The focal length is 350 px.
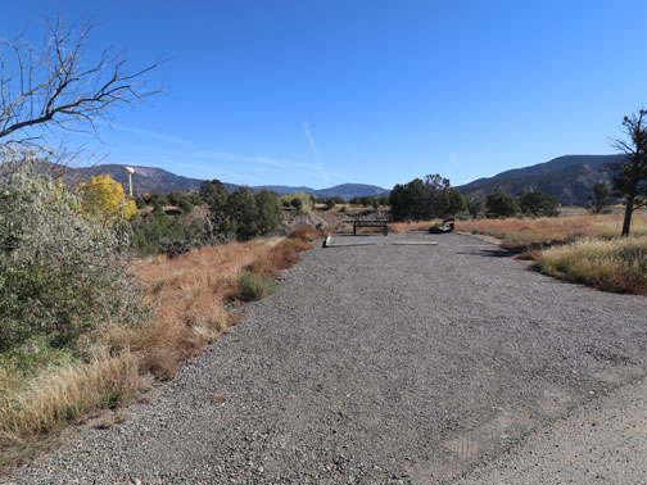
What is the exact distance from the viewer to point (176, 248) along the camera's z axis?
1951cm

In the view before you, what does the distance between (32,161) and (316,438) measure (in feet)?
16.5

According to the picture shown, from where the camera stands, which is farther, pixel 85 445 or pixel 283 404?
pixel 283 404

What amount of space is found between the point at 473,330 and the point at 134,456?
4.88 meters

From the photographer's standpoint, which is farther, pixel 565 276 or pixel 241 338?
pixel 565 276

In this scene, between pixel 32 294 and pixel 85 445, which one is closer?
pixel 85 445

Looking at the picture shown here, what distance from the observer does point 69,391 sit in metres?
3.57

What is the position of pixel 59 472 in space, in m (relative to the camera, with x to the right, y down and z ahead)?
(-1.99, 1.76, 2.68)

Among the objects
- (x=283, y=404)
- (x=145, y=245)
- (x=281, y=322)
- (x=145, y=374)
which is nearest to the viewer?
(x=283, y=404)

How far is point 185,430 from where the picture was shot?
3.23 meters

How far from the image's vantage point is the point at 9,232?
4.43 meters

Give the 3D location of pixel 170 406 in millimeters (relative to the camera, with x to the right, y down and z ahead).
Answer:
(-1598, 1740, 3689)

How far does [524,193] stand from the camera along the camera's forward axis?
176ft

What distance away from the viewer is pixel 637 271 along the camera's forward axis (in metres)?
8.21

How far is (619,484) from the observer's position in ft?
7.01

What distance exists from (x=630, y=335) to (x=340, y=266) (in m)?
8.00

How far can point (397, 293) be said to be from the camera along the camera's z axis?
8.20 meters

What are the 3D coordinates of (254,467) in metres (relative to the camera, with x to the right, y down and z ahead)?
(-0.53, 1.78, 2.68)

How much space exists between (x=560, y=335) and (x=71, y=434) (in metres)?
6.26

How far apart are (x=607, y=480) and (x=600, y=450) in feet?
1.19

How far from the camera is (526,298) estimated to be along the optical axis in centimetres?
740

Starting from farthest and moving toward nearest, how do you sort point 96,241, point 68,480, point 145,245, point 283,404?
point 145,245, point 96,241, point 283,404, point 68,480

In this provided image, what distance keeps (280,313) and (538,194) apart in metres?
52.5
